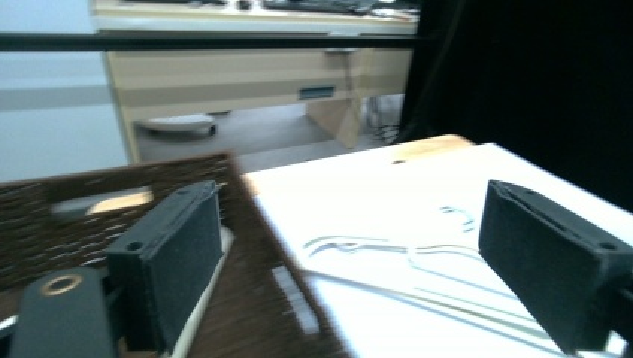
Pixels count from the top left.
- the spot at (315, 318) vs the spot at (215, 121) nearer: spot at (315, 318)
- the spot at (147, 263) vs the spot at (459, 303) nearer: spot at (147, 263)
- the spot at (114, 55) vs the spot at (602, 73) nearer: spot at (602, 73)
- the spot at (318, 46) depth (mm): 1182
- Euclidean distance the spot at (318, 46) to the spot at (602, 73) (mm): 910
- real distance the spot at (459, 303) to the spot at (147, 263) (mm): 380
